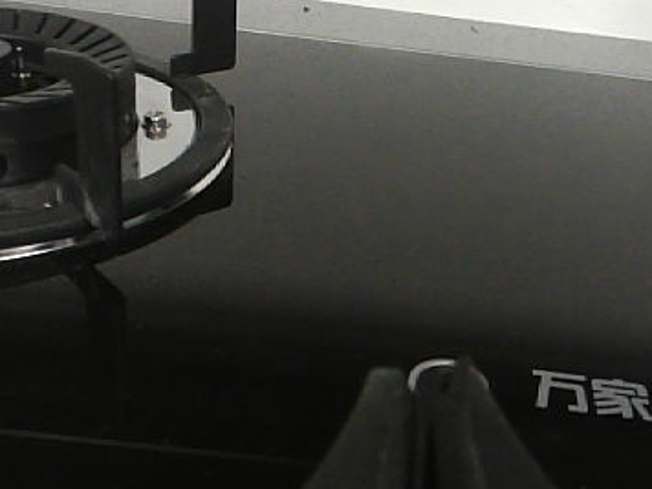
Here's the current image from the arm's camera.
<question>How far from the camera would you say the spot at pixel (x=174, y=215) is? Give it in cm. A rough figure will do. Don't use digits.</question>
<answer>thirty-one centimetres</answer>
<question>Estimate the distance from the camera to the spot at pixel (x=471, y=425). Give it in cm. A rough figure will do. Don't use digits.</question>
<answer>ten centimetres</answer>
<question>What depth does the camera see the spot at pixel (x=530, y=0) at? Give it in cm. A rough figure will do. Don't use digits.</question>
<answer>fifty-three centimetres</answer>
